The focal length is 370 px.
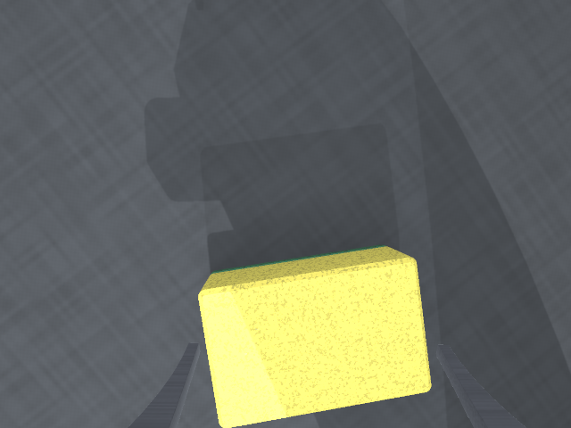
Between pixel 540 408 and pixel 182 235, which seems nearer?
pixel 182 235

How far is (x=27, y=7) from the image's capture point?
0.18 metres

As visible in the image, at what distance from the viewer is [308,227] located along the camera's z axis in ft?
0.65

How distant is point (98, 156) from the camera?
189mm

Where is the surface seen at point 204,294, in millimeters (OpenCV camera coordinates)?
(-34, 34, 156)

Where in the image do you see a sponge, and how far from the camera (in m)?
[314, 333], 0.160 m

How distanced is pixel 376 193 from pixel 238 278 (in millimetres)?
88

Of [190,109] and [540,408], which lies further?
[540,408]

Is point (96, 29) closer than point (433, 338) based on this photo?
Yes

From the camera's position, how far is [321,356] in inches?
6.33

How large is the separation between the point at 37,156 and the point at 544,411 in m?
0.31

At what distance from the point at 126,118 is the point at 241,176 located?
6.6 cm

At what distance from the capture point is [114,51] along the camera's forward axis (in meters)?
0.19

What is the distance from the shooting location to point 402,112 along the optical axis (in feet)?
0.65

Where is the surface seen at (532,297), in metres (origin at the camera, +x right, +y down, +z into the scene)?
(0.141, 0.048, 0.209)

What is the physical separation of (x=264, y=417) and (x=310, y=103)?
15.3 centimetres

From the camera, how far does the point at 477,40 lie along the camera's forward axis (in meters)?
0.20

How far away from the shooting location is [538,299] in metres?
0.21
